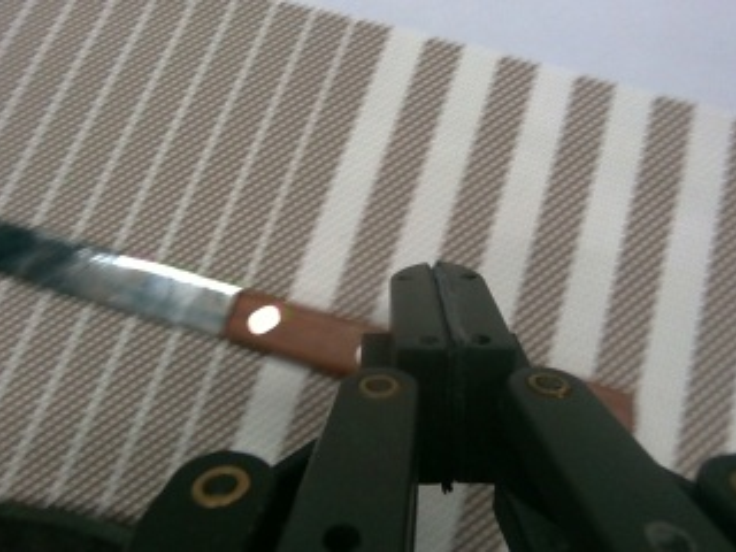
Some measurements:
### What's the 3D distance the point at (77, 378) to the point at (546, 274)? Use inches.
4.9

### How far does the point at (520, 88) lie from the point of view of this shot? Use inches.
5.6

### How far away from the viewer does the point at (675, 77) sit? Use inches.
5.6

